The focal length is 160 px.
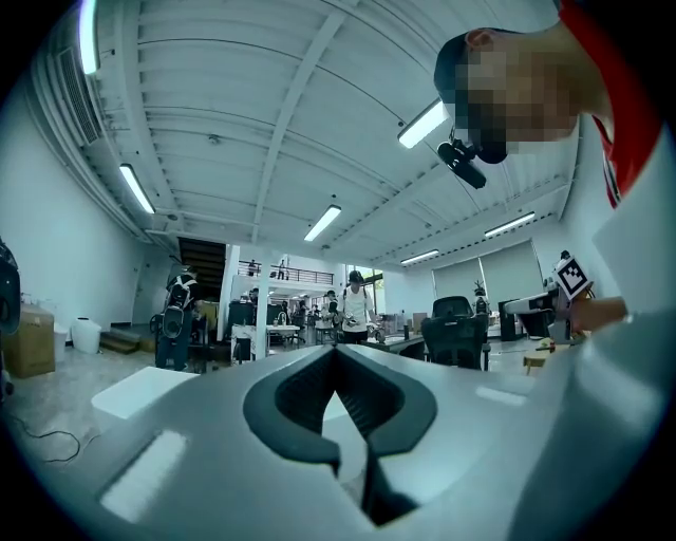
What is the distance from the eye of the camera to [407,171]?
1.942 meters

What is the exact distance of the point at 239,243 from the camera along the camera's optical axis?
349.9cm

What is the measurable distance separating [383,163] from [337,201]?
1.022 metres

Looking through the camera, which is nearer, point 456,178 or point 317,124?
point 317,124

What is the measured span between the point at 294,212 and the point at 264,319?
8.001 ft

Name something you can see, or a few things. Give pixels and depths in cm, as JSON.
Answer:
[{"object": "person", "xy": [355, 306], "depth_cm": 221.4}]

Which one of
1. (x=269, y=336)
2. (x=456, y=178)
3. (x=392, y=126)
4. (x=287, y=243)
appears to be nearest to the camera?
(x=392, y=126)

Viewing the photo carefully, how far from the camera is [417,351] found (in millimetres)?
1991

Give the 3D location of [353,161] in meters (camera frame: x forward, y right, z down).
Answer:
(1.834, 0.233, -1.392)

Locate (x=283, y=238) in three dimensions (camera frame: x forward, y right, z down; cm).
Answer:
(393.2, -132.0, -77.3)

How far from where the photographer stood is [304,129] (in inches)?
55.34

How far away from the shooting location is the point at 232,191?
7.308ft

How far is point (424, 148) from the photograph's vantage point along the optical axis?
154.8cm

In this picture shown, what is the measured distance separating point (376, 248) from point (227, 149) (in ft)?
13.598

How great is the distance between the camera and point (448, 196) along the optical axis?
2301 mm

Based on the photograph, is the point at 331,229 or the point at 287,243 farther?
the point at 287,243

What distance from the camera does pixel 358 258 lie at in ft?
17.105

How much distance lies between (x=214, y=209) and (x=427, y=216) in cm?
426.4
